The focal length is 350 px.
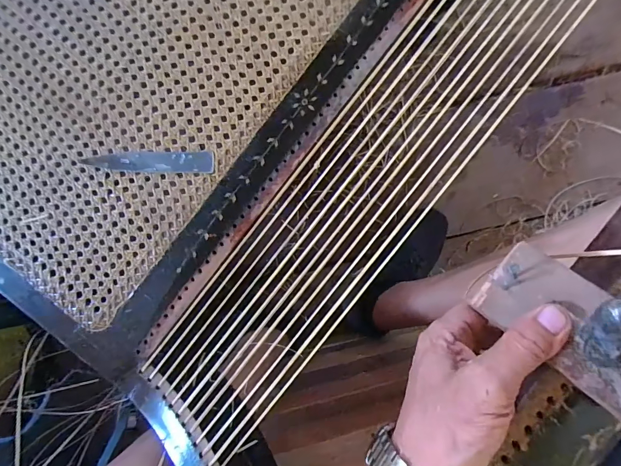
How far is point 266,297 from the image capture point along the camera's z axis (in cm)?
36.7

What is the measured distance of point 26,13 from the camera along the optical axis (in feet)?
1.251

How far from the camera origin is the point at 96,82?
38.1cm

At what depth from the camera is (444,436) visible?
0.643ft

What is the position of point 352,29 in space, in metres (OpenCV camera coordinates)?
(0.045, -0.218, 0.373)

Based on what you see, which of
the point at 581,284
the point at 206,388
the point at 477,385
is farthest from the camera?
the point at 206,388

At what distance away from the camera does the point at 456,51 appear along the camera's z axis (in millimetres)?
354

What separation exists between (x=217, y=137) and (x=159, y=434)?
0.327m

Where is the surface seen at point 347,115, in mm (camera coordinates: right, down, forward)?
(40, -126, 374)

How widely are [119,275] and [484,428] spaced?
36.6 cm

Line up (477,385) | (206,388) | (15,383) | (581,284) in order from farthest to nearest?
(15,383) → (206,388) → (581,284) → (477,385)

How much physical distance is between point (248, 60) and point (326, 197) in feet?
0.563

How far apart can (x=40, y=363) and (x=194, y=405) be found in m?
0.377

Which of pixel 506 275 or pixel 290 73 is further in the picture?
pixel 290 73

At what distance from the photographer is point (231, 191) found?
1.252 ft

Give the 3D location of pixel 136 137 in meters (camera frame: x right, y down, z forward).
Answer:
(-0.191, -0.105, 0.381)

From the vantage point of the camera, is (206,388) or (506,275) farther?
(206,388)

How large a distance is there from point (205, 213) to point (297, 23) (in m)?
0.228

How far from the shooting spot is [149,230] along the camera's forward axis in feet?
1.255

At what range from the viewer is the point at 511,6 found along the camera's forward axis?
0.345m

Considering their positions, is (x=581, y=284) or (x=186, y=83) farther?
(x=186, y=83)

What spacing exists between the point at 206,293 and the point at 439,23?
38.2 cm

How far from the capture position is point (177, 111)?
381 mm
